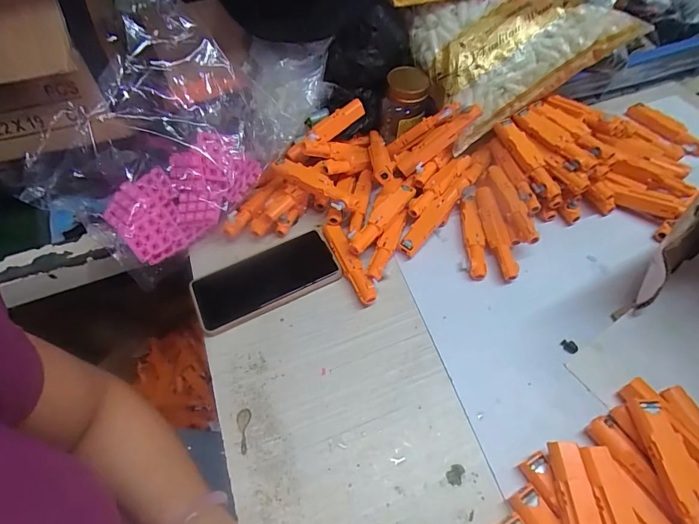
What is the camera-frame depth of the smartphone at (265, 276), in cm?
43.1
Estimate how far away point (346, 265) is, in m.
0.424
